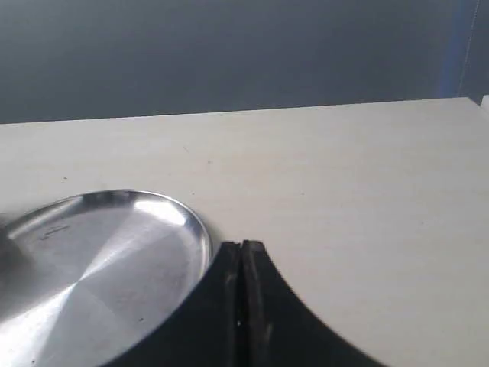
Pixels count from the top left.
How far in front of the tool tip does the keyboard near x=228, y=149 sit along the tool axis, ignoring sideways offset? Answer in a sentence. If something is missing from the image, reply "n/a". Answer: n/a
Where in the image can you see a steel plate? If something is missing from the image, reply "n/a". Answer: x=92, y=260
